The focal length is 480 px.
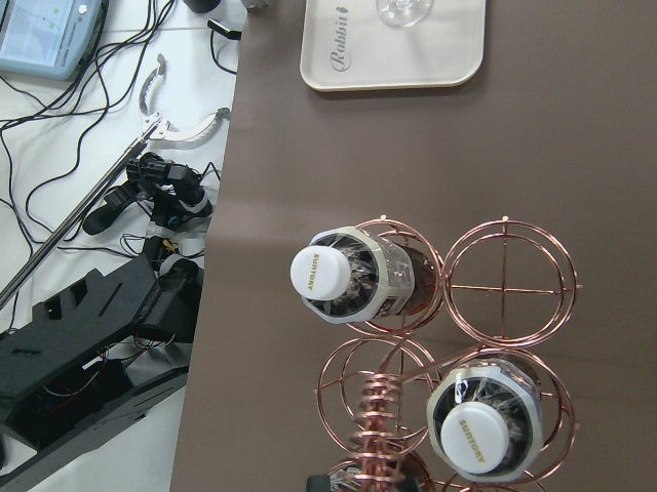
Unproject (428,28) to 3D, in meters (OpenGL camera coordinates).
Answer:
(0.121, 0.270, -0.582)

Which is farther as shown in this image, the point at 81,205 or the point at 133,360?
the point at 81,205

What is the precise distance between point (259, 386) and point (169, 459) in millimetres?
240

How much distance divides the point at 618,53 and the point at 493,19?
5.60 inches

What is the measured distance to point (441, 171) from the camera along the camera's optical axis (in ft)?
1.820

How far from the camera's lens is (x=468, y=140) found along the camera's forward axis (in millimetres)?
551

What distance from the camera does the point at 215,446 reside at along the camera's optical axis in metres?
0.580

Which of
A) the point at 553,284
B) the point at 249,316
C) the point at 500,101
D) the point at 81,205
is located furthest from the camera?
the point at 81,205

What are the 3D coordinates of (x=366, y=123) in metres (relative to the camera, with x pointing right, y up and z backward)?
(0.047, 0.154, -0.587)

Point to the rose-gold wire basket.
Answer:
(510, 289)

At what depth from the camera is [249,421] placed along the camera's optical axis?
0.573 meters

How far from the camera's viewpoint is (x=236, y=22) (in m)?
0.767

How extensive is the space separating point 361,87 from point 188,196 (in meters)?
0.284

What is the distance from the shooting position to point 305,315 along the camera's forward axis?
0.575m

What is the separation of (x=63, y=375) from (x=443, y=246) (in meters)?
0.531

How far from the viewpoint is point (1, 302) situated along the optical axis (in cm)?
77.5

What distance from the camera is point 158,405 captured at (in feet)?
2.353

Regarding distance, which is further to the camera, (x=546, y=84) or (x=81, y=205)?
(x=81, y=205)
